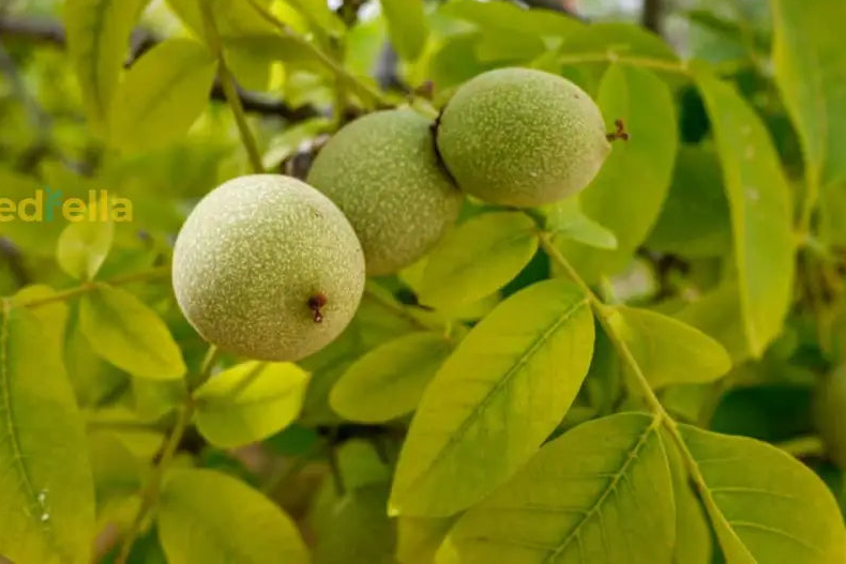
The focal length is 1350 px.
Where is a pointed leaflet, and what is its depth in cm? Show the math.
Location: (753, 210)
Edges: (729, 84), (776, 334)
Span in the image = √((776 - 729)² + (334 - 84)²) = 254 px
True span ≈ 7.1 cm
Depth = focal length · true span / span in the image = 1350 · 7.1 / 254 = 37.7 cm
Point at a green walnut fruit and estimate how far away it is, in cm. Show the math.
Location: (268, 269)
Edges: (182, 228), (353, 309)
Span in the image = √((353 - 182)² + (309 - 228)²) = 189 px
True span ≈ 4.3 cm
Depth = focal length · true span / span in the image = 1350 · 4.3 / 189 = 30.7 cm
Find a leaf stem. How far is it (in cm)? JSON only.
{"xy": [216, 44], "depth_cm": 35.5}
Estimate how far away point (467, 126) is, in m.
0.33
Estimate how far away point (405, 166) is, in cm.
33.6
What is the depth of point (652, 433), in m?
0.32
